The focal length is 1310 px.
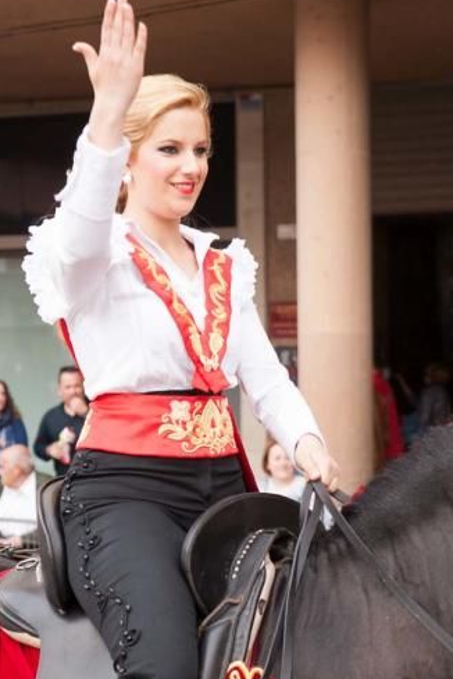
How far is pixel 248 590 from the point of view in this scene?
10.2 feet

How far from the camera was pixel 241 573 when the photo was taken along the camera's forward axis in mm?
3162

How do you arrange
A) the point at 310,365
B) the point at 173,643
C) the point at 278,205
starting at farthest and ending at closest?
the point at 278,205 > the point at 310,365 > the point at 173,643

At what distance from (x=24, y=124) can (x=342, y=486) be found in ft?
22.7

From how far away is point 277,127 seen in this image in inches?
538

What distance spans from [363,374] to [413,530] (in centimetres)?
678

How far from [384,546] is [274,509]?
15.6 inches

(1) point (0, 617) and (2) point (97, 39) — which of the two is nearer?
(1) point (0, 617)

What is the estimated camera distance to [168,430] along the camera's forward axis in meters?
3.26

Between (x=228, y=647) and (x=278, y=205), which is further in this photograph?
(x=278, y=205)

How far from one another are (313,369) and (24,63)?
4730 millimetres

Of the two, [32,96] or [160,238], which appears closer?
[160,238]

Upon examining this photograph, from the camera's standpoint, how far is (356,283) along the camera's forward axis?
386 inches

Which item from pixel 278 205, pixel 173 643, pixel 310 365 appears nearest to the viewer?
pixel 173 643

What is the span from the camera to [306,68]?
9.96 metres

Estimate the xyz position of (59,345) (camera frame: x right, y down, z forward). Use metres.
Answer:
(-1.90, 0.07, 14.87)

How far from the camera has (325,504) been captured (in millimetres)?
3159

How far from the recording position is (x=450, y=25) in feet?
36.2

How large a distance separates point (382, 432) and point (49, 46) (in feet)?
15.2

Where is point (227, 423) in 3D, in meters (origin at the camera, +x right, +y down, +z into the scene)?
(0.00, 0.22, 3.41)

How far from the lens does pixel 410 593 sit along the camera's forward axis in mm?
3000

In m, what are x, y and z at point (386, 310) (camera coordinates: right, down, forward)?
(1.81, -0.32, 14.81)

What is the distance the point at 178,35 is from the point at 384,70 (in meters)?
2.35
